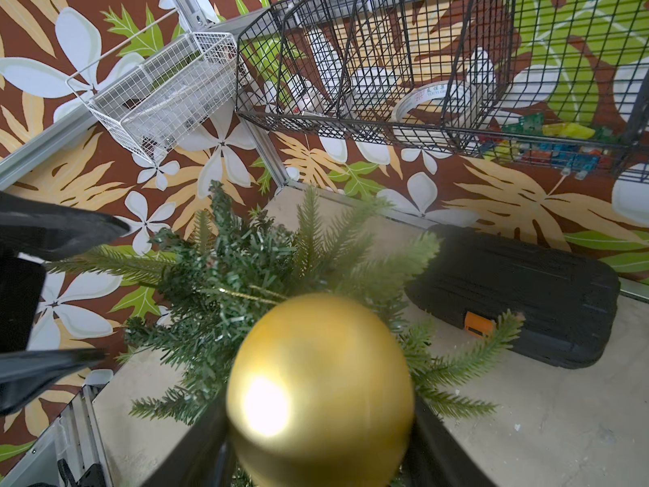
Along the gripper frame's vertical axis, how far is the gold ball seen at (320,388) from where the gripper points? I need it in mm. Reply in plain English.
Nudge it 29mm up.
